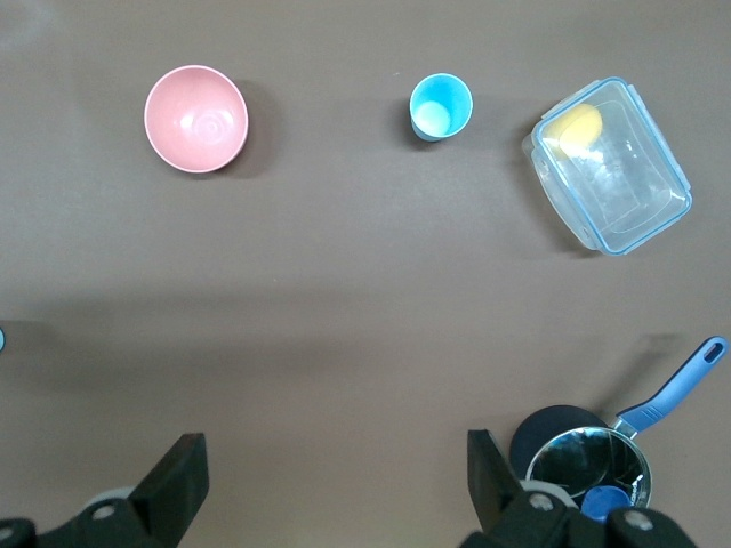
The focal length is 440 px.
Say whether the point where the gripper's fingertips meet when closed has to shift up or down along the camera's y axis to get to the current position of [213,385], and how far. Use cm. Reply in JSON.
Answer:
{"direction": "down", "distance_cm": 10.4}

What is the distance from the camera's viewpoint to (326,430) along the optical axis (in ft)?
2.182

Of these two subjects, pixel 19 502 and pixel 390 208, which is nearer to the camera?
pixel 390 208

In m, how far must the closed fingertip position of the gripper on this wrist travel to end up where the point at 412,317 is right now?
0.486

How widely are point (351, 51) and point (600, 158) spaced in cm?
35.8

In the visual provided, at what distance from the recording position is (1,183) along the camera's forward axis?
62.7 cm

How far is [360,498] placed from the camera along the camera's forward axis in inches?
26.69

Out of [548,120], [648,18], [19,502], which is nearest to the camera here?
[548,120]

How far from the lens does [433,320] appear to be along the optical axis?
0.644m

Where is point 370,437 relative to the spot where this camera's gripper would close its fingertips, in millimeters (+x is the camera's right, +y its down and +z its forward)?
(15, 185, 502)

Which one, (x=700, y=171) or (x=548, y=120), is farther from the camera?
(x=700, y=171)

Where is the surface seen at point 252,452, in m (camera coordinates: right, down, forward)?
(-0.175, 0.270, 0.671)

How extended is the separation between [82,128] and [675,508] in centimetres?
104.2

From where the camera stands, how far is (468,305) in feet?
2.102

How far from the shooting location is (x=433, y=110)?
1.988 ft

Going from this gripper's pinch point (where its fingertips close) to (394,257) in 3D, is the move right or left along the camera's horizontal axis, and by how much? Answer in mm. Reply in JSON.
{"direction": "right", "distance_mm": 49}

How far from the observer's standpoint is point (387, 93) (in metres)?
0.607

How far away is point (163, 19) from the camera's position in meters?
0.599

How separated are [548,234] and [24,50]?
77.4 centimetres

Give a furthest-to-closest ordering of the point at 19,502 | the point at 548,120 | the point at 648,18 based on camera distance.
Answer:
1. the point at 19,502
2. the point at 648,18
3. the point at 548,120

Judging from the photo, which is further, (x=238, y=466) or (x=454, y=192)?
(x=238, y=466)

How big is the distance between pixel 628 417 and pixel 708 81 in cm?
47.2

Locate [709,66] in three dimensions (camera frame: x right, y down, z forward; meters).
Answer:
(0.467, -0.286, 0.600)

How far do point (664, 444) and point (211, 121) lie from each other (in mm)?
812

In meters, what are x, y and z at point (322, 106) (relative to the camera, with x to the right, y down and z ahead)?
(-0.063, -0.234, 0.611)

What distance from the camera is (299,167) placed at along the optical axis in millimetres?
620

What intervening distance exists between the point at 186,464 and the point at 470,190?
55.7 centimetres
